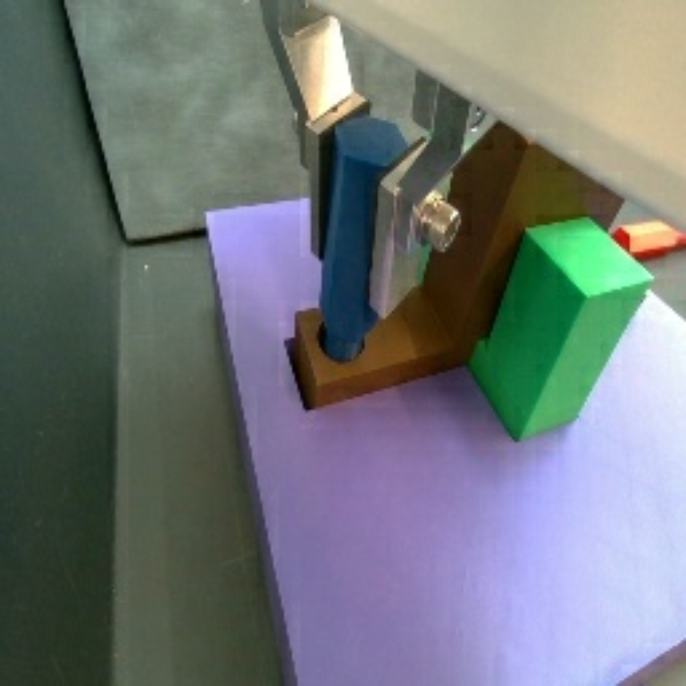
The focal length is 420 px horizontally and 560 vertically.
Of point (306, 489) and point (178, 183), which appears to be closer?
point (306, 489)

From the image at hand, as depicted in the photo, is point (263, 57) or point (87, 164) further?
point (263, 57)

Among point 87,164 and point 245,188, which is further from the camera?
point 245,188

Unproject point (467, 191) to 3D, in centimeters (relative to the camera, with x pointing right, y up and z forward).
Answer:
(5.0, 4.3, 15.6)

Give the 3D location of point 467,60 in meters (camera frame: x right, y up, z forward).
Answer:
(0.021, 0.034, 0.067)

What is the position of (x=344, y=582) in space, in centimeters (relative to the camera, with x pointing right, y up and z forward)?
(0.3, -5.4, 12.6)

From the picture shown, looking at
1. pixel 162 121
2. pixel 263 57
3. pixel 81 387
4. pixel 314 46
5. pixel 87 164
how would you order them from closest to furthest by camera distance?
pixel 314 46, pixel 81 387, pixel 87 164, pixel 162 121, pixel 263 57

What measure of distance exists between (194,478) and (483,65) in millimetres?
187

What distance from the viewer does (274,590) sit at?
137 millimetres

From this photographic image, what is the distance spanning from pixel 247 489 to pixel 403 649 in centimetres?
10.9

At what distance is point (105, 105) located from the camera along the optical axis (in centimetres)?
31.3

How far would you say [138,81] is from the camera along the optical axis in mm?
320

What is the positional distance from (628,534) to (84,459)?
215mm

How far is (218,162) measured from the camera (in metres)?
0.34

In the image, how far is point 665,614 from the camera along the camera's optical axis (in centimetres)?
12.7

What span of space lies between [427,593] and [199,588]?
100 millimetres

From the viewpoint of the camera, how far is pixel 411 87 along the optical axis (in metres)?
0.39

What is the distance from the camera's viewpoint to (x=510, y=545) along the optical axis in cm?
13.7

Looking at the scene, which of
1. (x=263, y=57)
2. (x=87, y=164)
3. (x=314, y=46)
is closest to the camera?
(x=314, y=46)

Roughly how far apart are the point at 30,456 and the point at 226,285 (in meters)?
0.10

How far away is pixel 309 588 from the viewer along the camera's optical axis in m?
0.12

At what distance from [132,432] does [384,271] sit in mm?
162

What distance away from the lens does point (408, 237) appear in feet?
0.37
